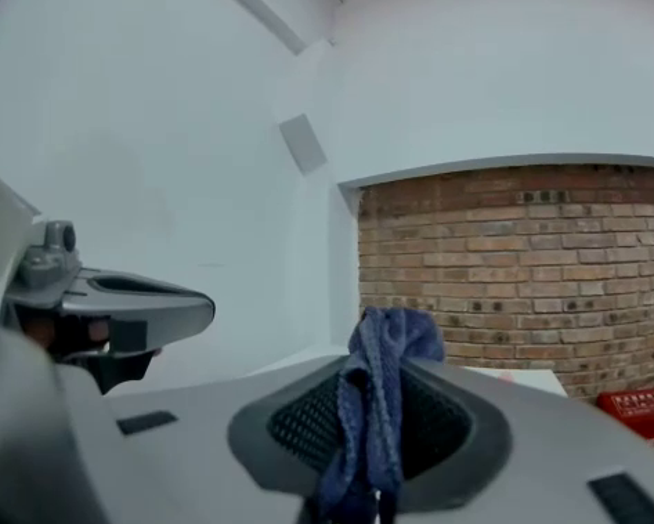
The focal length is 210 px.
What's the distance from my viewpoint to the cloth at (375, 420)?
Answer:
about 7.6 centimetres
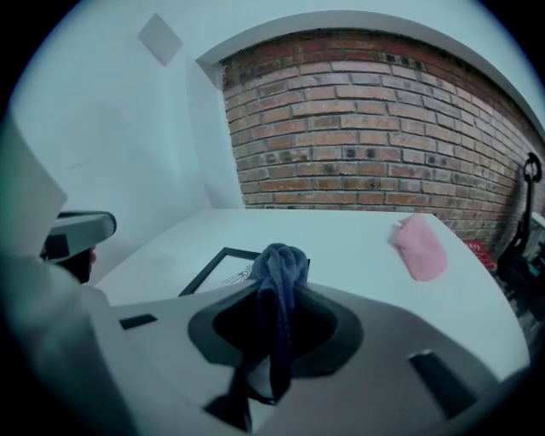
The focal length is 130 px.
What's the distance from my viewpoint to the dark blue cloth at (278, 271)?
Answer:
about 10.2 centimetres
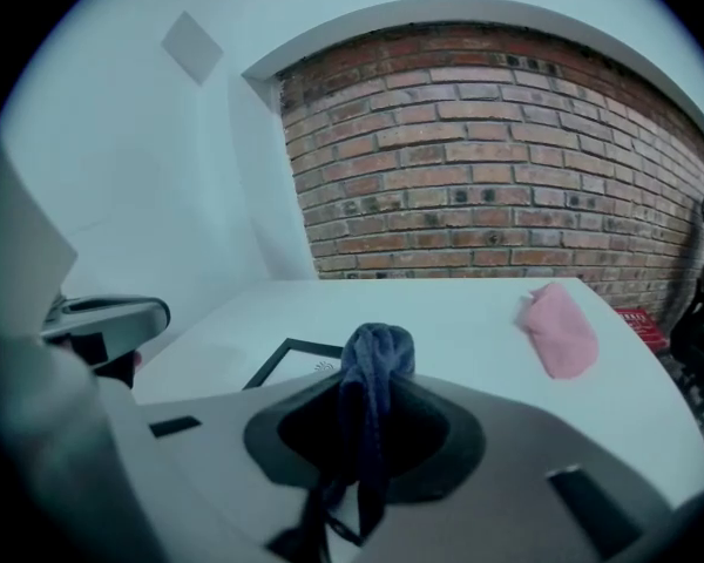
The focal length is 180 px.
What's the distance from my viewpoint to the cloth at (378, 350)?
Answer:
about 10.2 centimetres
